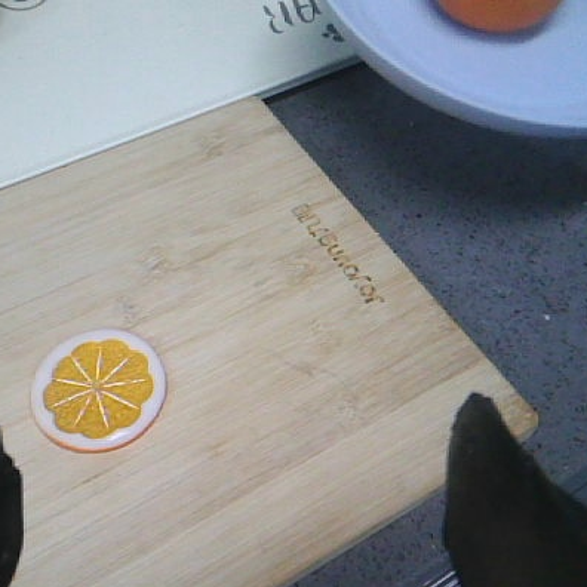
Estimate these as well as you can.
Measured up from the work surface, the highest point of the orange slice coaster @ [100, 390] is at 0.016 m.
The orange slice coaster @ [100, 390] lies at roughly 0.315 m from the camera.
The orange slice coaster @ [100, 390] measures 0.057 m across.
